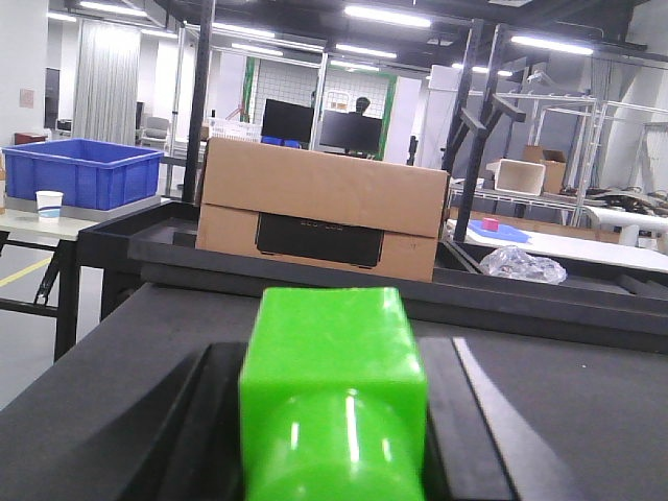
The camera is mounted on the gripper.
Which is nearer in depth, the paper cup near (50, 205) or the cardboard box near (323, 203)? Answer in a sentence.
The paper cup near (50, 205) and the cardboard box near (323, 203) differ in depth, and the closer of them is the cardboard box.
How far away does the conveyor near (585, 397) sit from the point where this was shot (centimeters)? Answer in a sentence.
Along the camera's viewing axis, the conveyor near (585, 397) is 77.4 cm out.
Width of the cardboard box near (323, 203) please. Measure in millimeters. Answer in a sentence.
Width-wise, the cardboard box near (323, 203) comes in at 211 mm.
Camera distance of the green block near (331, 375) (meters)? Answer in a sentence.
From the viewpoint of this photo, the green block near (331, 375) is 0.081 m away.
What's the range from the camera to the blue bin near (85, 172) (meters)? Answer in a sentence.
Seen from the camera, the blue bin near (85, 172) lies at a depth of 1.454 m.
